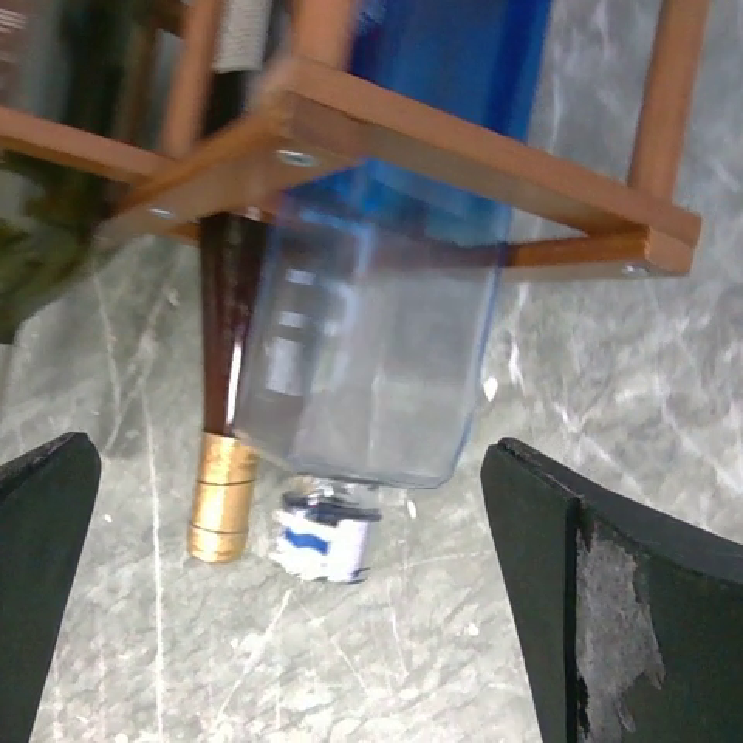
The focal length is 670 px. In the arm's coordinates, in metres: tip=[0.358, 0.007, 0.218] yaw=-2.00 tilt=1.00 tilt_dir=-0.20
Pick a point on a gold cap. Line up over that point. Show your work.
Gold cap: pixel (228, 463)
Going straight down, the gripper lands at: (360, 446)
Offset right in the picture ≈ -0.086 m
Offset up in the picture ≈ -0.011 m
Picture right, in the arm's axes = (cos(yaw), sin(yaw)) = (cos(-2.00), sin(-2.00)) = (-0.416, -0.909)
Picture up, in the arm's axes = (-sin(yaw), cos(yaw)) = (0.909, -0.416)
Move = offset right · picture right + offset up · picture up = -0.086 · (-0.416, -0.909) + (-0.011) · (0.909, -0.416) = (0.026, 0.083) m
Target = tip + move = (0.358, 0.007) + (0.026, 0.083) = (0.384, 0.090) m
Length of the move = √(0.026² + 0.083²) = 0.087 m
Lined up before moving (within 0.02 m)? 0.087 ≥ 0.02, so no
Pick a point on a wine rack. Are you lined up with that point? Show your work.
Wine rack: pixel (324, 123)
Going straight down, the gripper lands at: (360, 446)
Offset right in the picture ≈ 0.013 m (measured parallel to the ground, though from here the point appears left of the landing spot)
Offset up in the picture ≈ 0.068 m
Picture right, in the arm's axes = (cos(yaw), sin(yaw)) = (cos(-2.00), sin(-2.00)) = (-0.416, -0.909)
Picture up, in the arm's axes = (-sin(yaw), cos(yaw)) = (0.909, -0.416)
Move = offset right · picture right + offset up · picture up = 0.013 · (-0.416, -0.909) + 0.068 · (0.909, -0.416) = (0.056, -0.040) m
Target = tip + move = (0.358, 0.007) + (0.056, -0.040) = (0.414, -0.033) m
Length of the move = √(0.056² + (-0.040)²) = 0.069 m
Lined up (within 0.02 m)? 0.069 ≥ 0.02, so no
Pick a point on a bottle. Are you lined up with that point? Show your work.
Bottle: pixel (5, 209)
Going straight down, the gripper lands at: (360, 446)
Offset right in the picture ≈ -0.130 m
Offset up in the picture ≈ 0.085 m
Picture right, in the arm's axes = (cos(yaw), sin(yaw)) = (cos(-2.00), sin(-2.00)) = (-0.416, -0.909)
Picture up, in the arm's axes = (-sin(yaw), cos(yaw)) = (0.909, -0.416)
Move = offset right · picture right + offset up · picture up = -0.130 · (-0.416, -0.909) + 0.085 · (0.909, -0.416) = (0.131, 0.083) m
Target = tip + move = (0.358, 0.007) + (0.131, 0.083) = (0.489, 0.090) m
Length of the move = √(0.131² + 0.083²) = 0.155 m
Lined up (within 0.02 m)? 0.155 ≥ 0.02, so no
